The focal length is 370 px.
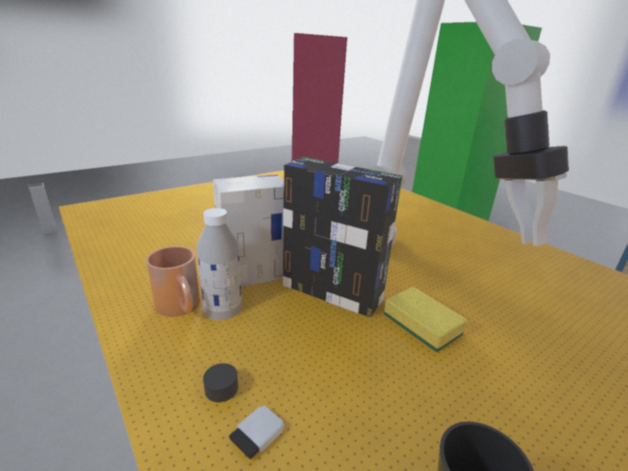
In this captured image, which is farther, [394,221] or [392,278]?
[392,278]

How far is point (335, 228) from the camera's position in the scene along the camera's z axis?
53.4 cm

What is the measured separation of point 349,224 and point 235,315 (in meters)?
0.219

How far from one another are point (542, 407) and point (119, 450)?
1.415 m

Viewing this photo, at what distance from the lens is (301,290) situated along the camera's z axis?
0.613m

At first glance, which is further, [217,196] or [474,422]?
[217,196]

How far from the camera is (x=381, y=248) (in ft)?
1.680

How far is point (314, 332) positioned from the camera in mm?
529

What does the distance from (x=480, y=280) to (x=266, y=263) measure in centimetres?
38.8

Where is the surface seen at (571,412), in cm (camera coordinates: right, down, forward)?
(29.8, 20.5, 42.6)

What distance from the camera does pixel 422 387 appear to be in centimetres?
45.0

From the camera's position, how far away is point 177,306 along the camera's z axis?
54.0 centimetres

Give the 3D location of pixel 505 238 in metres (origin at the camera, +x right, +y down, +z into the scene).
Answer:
(0.436, 0.006, 0.839)

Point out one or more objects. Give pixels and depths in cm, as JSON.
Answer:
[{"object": "bottle", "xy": [219, 267], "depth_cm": 50.5}, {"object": "box", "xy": [338, 231], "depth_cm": 53.3}, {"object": "sponge", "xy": [425, 318], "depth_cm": 52.2}, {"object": "mug", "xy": [173, 280], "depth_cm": 52.0}]

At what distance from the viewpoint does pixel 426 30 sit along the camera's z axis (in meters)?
0.583

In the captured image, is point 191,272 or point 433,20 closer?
point 191,272

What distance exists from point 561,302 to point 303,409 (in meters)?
0.484

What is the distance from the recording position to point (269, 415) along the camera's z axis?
15.51 inches
